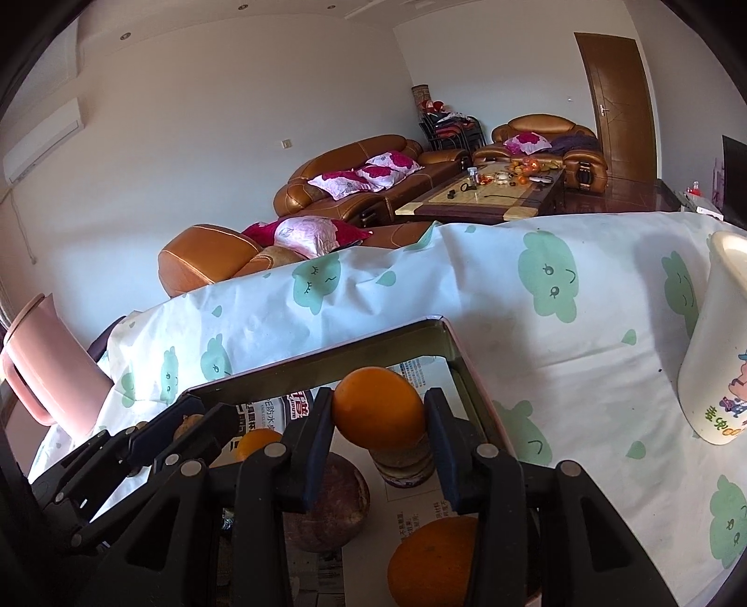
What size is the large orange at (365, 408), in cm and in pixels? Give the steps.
Real span ≈ 3.5 cm
Edges: (332, 408), (423, 408)
Apparent span = 423 - 332 = 91 px
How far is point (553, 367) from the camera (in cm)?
15.6
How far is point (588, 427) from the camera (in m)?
0.119
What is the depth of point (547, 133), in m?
2.418
